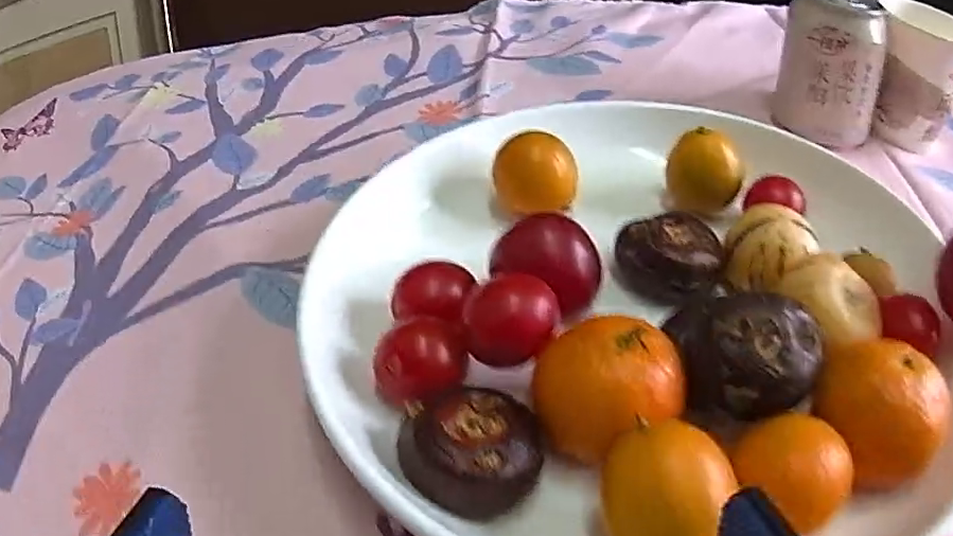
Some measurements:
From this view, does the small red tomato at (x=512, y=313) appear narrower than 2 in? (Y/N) Y
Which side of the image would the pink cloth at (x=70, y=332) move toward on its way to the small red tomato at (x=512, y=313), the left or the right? right
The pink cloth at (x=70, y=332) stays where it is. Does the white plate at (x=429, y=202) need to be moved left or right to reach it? left
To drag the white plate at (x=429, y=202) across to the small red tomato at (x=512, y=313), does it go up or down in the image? down
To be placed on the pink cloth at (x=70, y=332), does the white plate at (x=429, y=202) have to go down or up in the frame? down
